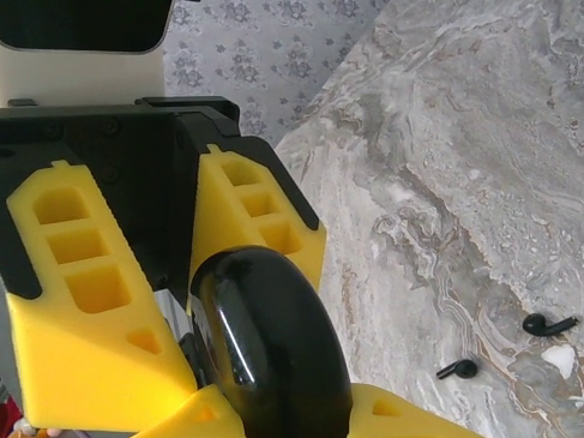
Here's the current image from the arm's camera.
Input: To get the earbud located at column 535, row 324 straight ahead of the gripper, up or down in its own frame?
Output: down
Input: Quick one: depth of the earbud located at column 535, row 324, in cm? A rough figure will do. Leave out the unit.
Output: 31
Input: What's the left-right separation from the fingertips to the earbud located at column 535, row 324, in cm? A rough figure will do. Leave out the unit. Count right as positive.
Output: 16
